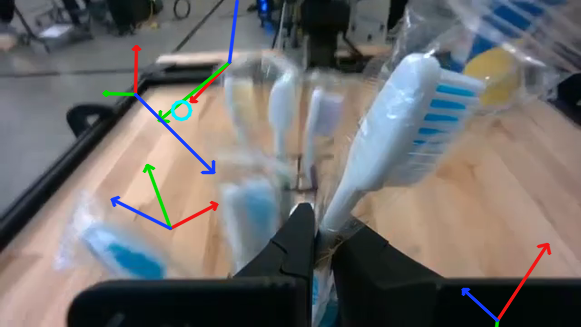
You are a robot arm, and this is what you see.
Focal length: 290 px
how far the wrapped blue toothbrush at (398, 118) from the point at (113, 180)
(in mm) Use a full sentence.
The real-world distance between the wrapped blue toothbrush at (398, 118) and the point at (113, 180) is approximately 502 millimetres.
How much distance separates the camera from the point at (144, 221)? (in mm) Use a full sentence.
From the lens, the point at (144, 221) is about 391 millimetres away.
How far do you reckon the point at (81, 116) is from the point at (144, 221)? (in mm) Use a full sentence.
The direct distance between the point at (81, 116) and the point at (144, 221) works out to 331 millimetres.
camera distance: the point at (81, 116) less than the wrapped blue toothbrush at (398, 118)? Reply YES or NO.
NO.
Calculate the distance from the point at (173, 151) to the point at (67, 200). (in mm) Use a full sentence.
The 3D distance between the point at (173, 151) and the point at (67, 200) comes to 169 millimetres.
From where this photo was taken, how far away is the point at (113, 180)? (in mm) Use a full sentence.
The camera is separated from the point at (113, 180) by 462 millimetres.
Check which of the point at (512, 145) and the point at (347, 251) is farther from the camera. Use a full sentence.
From the camera's viewpoint, the farther of the point at (512, 145) and the point at (347, 251) is the point at (512, 145).
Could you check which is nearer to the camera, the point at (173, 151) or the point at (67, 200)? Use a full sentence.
Comparing the point at (173, 151) with the point at (67, 200), the nearer to the camera is the point at (67, 200).
